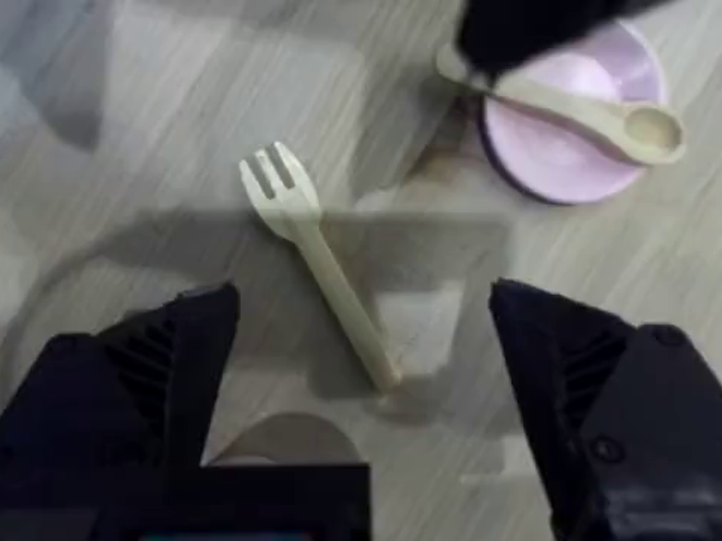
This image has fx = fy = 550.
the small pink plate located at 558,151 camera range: 0.226 m.
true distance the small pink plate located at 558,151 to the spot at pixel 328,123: 0.095 m.
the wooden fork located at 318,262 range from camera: 0.227 m.
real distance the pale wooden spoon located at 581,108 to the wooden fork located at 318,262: 0.120 m.
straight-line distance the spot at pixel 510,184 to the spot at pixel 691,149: 0.084 m.
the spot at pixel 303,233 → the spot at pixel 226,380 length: 0.070 m.
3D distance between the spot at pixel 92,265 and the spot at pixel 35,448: 0.104 m.
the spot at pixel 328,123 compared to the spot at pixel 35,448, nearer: The spot at pixel 35,448.
